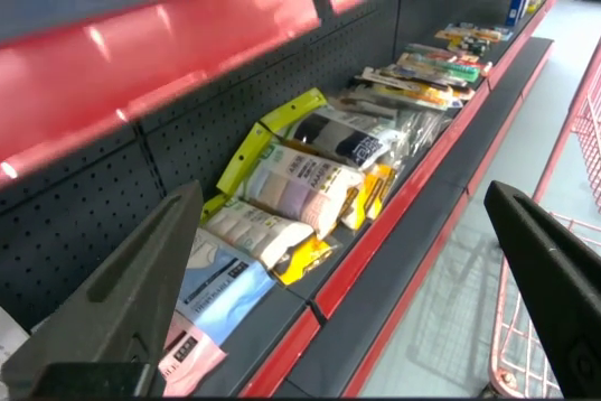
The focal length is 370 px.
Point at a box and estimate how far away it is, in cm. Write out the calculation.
Location: (227, 281)
Opposite edges: (185, 316), (240, 252)
Apparent size = sqrt((240 - 185)^2 + (316 - 252)^2) = 84 px
Physical size: about 11.4 cm
Depth = focal length * physical size / apparent size = 370 * 11.4 / 84 = 50.2 cm
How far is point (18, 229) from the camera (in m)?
0.459
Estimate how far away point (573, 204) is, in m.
1.425
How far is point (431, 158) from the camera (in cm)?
78.8
